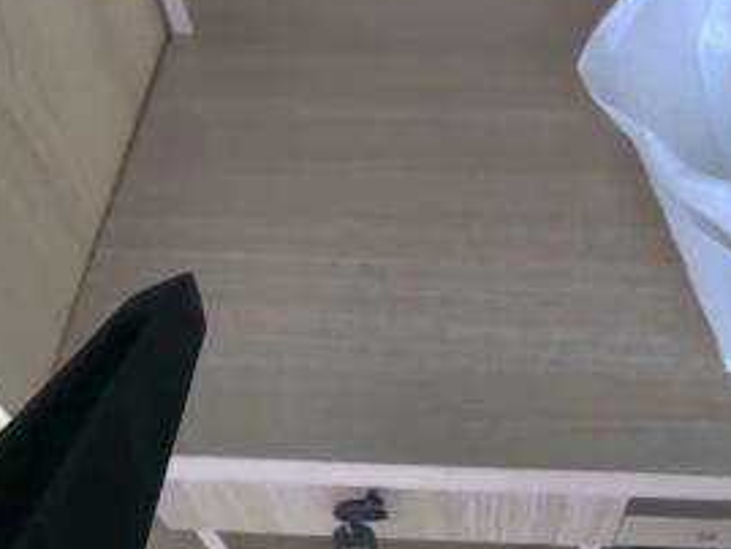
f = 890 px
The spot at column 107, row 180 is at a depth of 558 millimeters.
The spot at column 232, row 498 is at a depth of 522 millimeters.
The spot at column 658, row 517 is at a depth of 509 millimeters.
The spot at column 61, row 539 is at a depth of 92 millimeters.
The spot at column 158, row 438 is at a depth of 118 millimeters.
